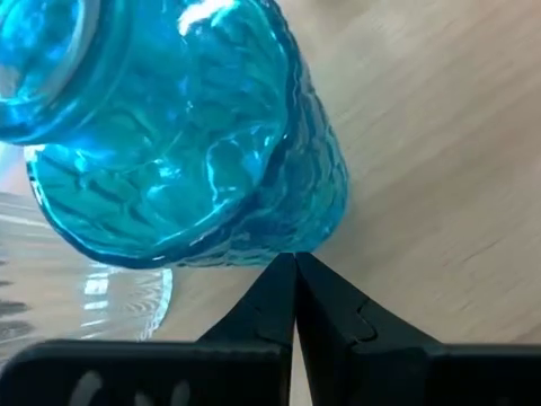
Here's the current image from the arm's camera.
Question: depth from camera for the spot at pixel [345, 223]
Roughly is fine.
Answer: About 5 inches.

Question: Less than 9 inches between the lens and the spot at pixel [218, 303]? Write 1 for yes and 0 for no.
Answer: 1

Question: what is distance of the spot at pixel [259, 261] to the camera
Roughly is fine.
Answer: About 5 inches.

